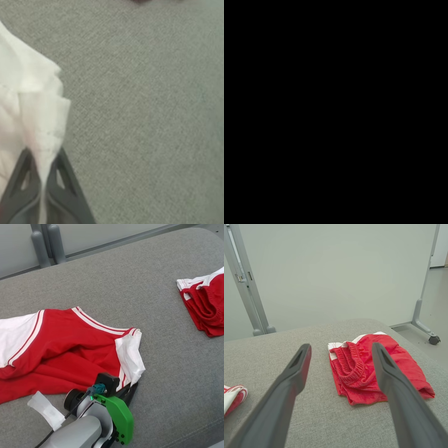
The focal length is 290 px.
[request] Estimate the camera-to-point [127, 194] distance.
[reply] 0.152 meters
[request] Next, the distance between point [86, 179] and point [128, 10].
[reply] 0.161 meters
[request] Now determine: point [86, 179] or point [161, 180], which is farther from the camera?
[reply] point [161, 180]
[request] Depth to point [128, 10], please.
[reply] 0.254 meters
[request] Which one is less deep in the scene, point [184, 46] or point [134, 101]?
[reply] point [134, 101]
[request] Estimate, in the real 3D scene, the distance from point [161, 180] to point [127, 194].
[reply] 0.025 meters
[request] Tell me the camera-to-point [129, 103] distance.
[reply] 0.191 meters
